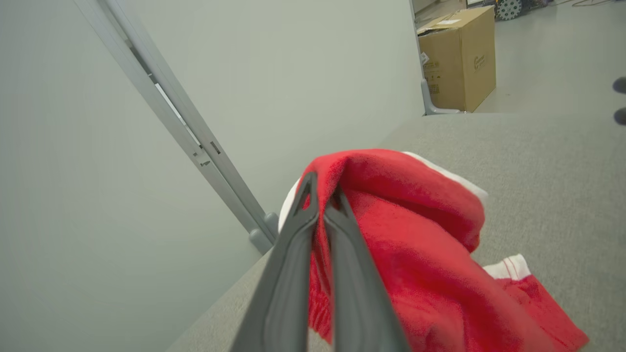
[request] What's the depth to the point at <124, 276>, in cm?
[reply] 42.3 centimetres
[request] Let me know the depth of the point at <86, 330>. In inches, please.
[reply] 14.9 inches
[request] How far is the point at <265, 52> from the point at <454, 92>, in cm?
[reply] 87.8 centimetres
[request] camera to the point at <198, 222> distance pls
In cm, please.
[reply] 52.3 centimetres
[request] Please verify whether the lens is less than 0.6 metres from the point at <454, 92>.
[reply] Nope
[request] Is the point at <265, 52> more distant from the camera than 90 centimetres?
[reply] Nope
